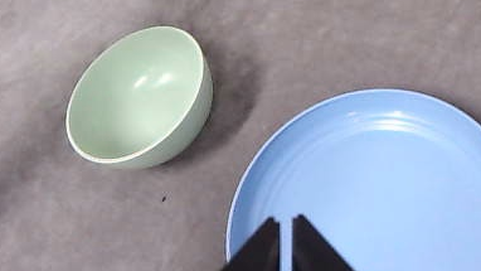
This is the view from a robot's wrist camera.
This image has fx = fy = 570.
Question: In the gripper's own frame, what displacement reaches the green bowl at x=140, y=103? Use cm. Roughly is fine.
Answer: left 14 cm / down 13 cm / forward 40 cm

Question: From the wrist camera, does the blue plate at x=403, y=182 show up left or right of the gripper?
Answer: right

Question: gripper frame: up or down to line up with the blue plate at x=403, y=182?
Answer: down

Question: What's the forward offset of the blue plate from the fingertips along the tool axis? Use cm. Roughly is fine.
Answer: ~25 cm

